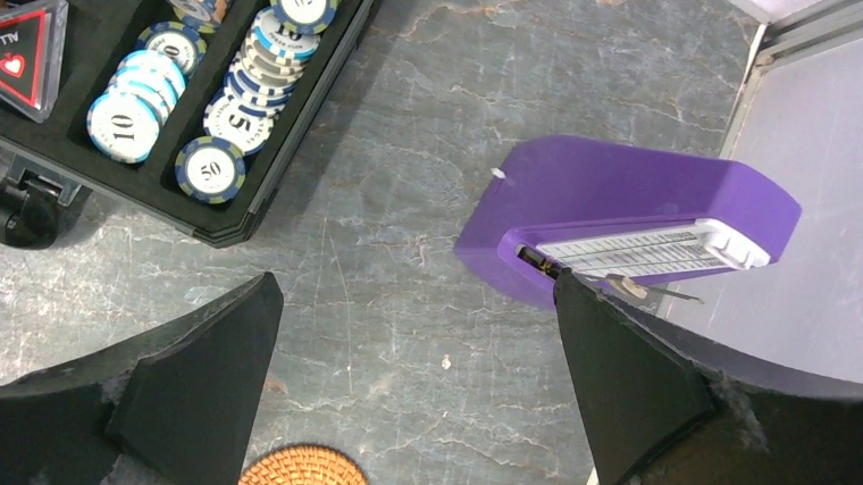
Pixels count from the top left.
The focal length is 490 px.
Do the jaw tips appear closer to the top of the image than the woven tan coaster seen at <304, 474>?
Yes
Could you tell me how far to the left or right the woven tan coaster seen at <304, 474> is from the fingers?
Left by 7.9 centimetres
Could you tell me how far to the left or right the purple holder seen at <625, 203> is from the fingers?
Right by 9.4 centimetres
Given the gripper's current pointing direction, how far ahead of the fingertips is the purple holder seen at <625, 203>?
6.9 centimetres
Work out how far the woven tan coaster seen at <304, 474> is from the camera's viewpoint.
33.4 centimetres
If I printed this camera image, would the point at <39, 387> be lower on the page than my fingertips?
Yes
